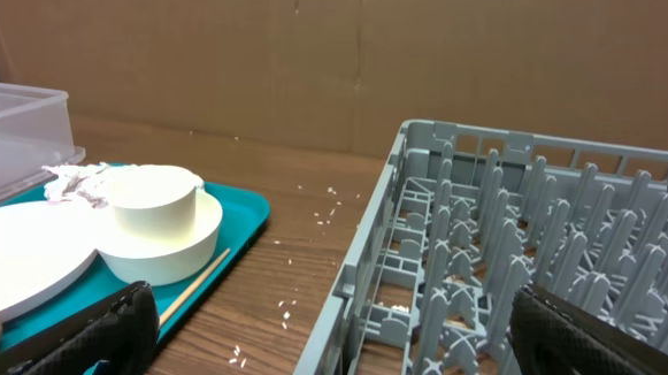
Q1. teleop check: sideways distance from claw to the white plate located at (x=30, y=247)?
a: 31.1 cm left b: 31.1 cm right
A1. a

Q2. lateral delta fingertips to the teal tray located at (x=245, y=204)
a: 11.3 cm left b: 11.3 cm right
A2. a

Q3. How far is the white plate located at (x=30, y=247) from me, looking through this camera?
a: 54.9 cm b: 37.8 cm c: 79.7 cm
A3. b

Q4. Along the direction of approach, how far does the teal tray lie ahead of the tips?
a: 34.1 cm b: 54.7 cm
A4. a

